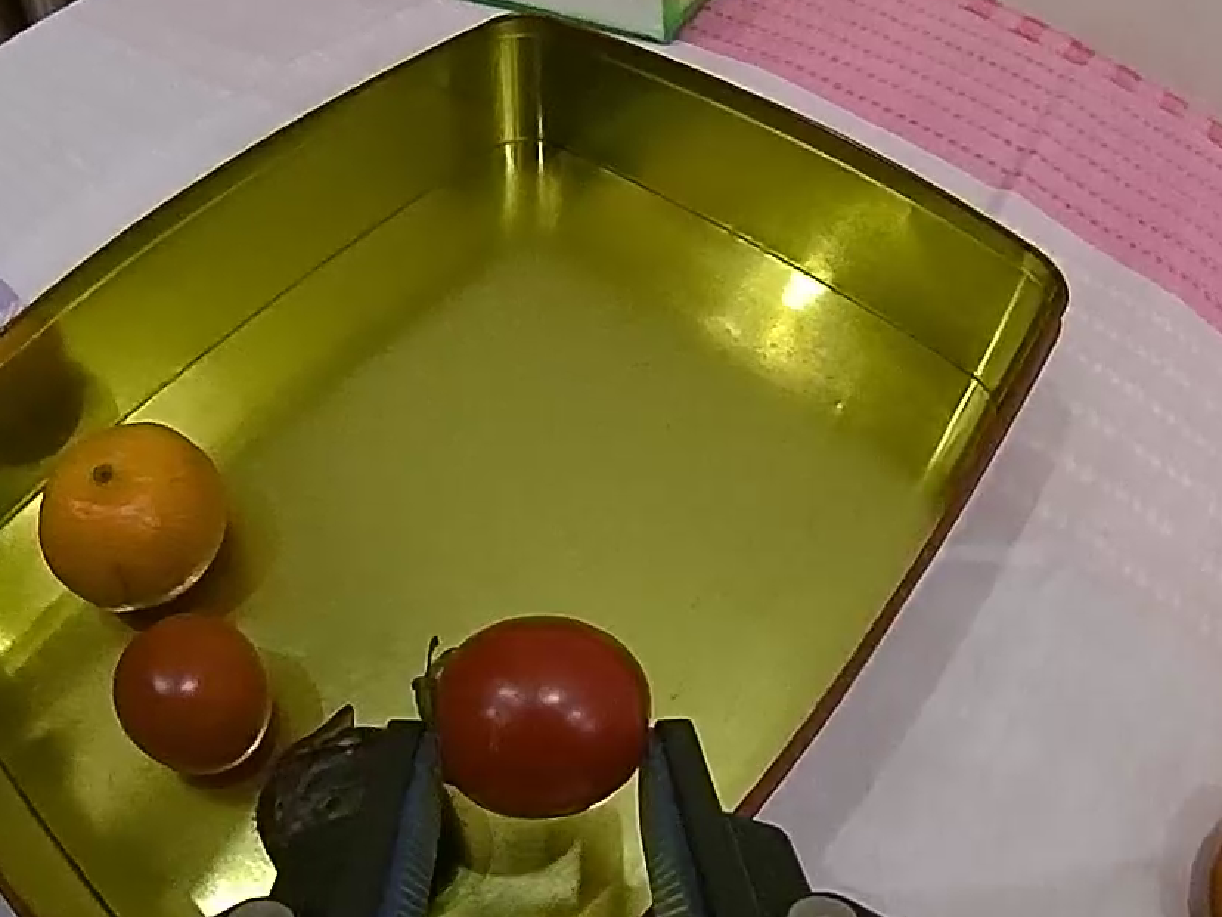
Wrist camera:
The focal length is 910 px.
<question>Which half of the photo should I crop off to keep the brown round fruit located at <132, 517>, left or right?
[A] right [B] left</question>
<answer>A</answer>
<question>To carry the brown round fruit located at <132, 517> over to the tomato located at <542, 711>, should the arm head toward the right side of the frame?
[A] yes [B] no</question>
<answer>A</answer>
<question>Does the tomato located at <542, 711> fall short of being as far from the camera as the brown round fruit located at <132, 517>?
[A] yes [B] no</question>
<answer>A</answer>
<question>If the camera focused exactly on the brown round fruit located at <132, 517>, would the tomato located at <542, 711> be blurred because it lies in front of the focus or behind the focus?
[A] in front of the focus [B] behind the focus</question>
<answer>A</answer>
